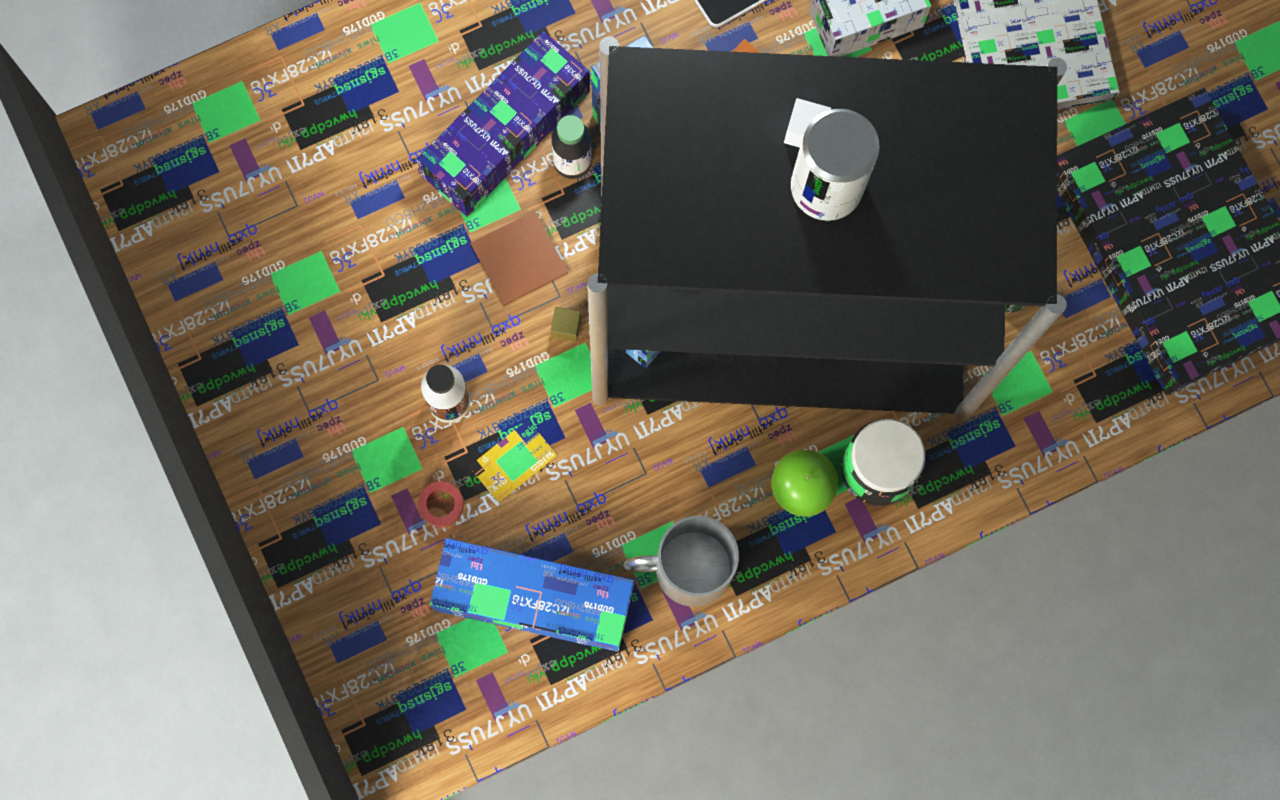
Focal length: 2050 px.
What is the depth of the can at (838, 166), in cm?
174.5
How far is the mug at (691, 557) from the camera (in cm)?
230.6
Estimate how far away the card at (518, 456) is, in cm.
229.6
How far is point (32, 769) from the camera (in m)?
2.874
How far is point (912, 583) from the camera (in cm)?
294.4
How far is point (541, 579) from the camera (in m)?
2.238
